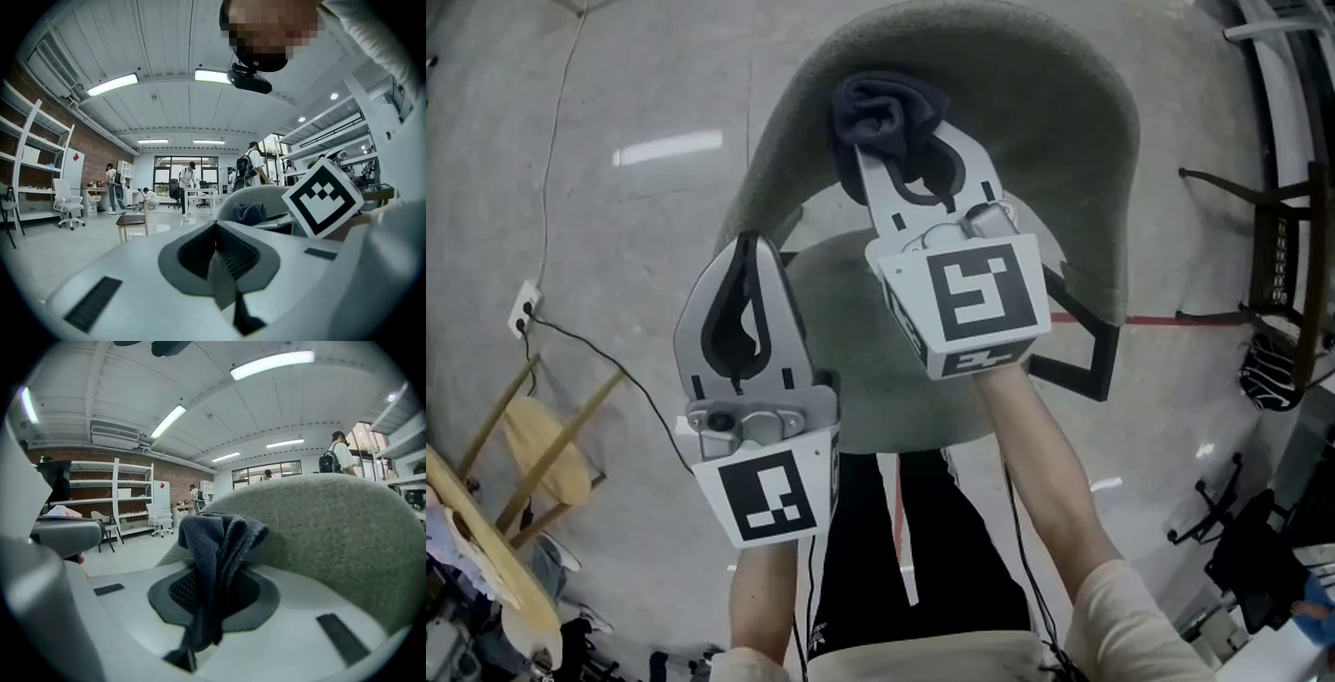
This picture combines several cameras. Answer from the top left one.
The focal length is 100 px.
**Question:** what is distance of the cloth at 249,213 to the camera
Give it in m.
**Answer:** Somewhere near 0.182 m.

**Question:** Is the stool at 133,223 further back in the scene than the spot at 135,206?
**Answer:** No

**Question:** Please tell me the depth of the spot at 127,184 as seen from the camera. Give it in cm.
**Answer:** The spot at 127,184 sits about 386.3 cm away.

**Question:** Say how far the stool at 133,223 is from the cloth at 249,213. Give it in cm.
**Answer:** ~125.7 cm

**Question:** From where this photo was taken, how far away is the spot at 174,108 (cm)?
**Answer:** Looks like 234.2 cm.

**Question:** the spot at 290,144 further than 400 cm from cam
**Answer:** No

